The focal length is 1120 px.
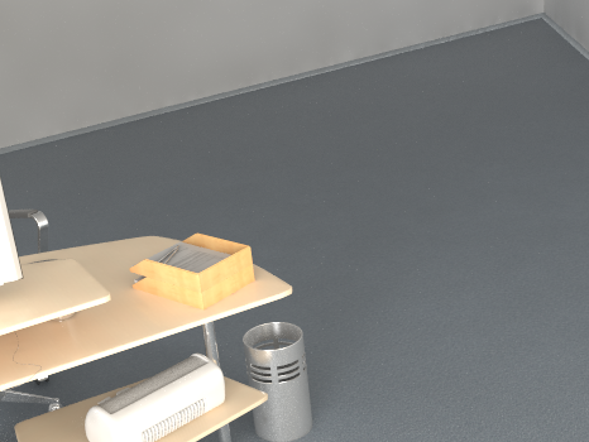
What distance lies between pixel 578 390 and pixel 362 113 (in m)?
3.70

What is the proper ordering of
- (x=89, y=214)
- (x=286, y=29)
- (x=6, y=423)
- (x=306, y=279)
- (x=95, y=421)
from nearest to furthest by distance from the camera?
(x=95, y=421)
(x=6, y=423)
(x=306, y=279)
(x=89, y=214)
(x=286, y=29)

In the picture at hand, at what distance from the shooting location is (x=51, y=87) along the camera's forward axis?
7.52m

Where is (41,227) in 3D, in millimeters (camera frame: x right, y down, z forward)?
(-910, 25, 4000)

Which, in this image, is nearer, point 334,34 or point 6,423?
point 6,423

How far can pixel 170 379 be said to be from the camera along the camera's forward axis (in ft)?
11.5

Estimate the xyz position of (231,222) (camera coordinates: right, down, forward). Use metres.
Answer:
(-0.33, 0.01, 5.86)

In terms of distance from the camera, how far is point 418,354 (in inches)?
172

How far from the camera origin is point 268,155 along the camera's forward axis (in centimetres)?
681

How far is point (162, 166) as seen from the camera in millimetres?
6851

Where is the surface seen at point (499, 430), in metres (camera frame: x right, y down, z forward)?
(0.70, 0.72, 3.82)

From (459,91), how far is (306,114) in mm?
1037

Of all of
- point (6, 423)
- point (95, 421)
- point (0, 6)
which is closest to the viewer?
point (95, 421)

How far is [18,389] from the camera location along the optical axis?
14.5 feet

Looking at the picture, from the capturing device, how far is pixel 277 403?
3.82 meters

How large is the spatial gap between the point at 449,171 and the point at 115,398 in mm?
3257

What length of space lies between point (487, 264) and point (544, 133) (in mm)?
1834

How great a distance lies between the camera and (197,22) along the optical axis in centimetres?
790

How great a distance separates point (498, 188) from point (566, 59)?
250 cm

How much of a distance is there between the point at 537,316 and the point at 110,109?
4.08 meters

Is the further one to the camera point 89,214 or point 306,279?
point 89,214

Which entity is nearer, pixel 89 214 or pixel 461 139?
pixel 89 214

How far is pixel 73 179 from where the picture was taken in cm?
679
